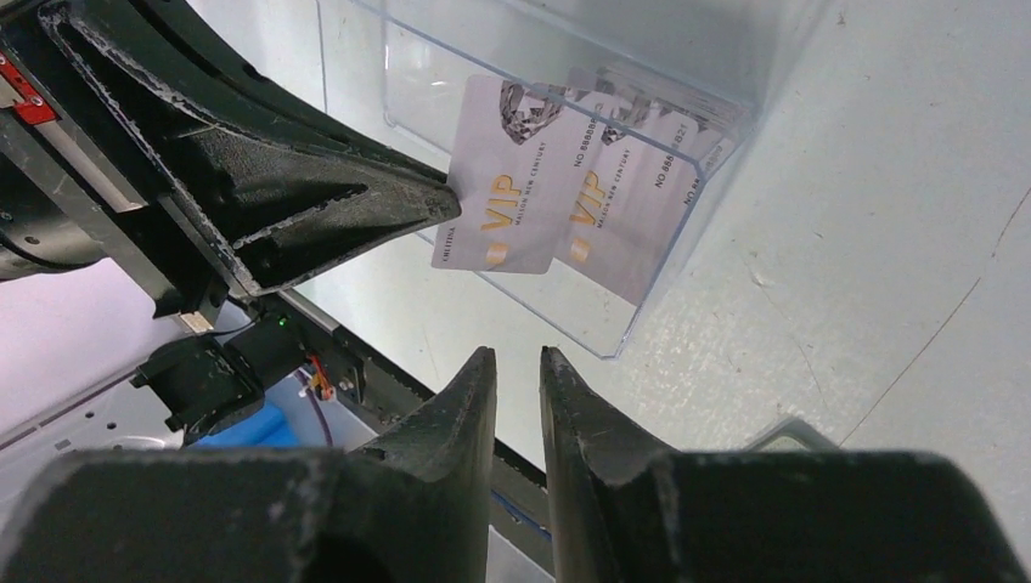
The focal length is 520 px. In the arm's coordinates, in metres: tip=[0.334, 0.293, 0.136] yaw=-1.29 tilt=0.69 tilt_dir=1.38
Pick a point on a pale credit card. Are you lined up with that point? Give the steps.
Pale credit card: pixel (528, 140)
Spot straight below the gripper: (655, 233)
Gap right in the image ≈ -0.044 m
Gap up in the image ≈ 0.037 m
Image right, in the arm's axes = (cos(yaw), sin(yaw)) = (cos(-1.29), sin(-1.29)) = (0.277, -0.961)
Image up, in the arm's axes = (-sin(yaw), cos(yaw)) = (0.961, 0.277)
Move = gap right · image right + gap up · image up = -0.044 · (0.277, -0.961) + 0.037 · (0.961, 0.277) = (0.023, 0.053) m
Goal = tip + move = (0.334, 0.293) + (0.023, 0.053) = (0.357, 0.346) m
Distance to move = √(0.023² + 0.053²) = 0.058 m
Lined up (within 0.02 m)? 0.058 ≥ 0.02, so no
